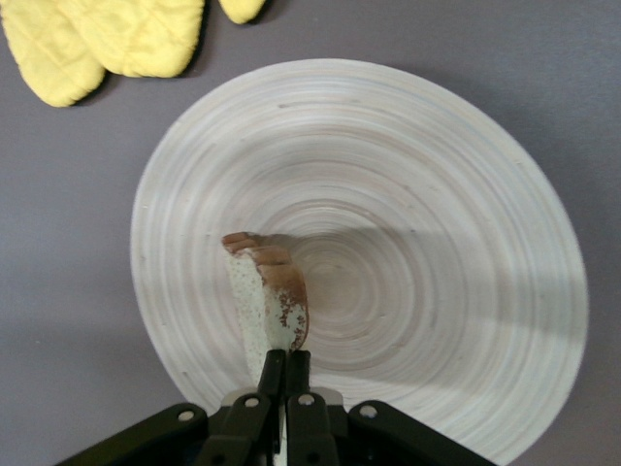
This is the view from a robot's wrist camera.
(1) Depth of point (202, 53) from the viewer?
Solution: 269 millimetres
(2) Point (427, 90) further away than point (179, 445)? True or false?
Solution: True
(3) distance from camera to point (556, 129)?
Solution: 209 millimetres
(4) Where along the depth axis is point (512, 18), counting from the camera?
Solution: 202 millimetres
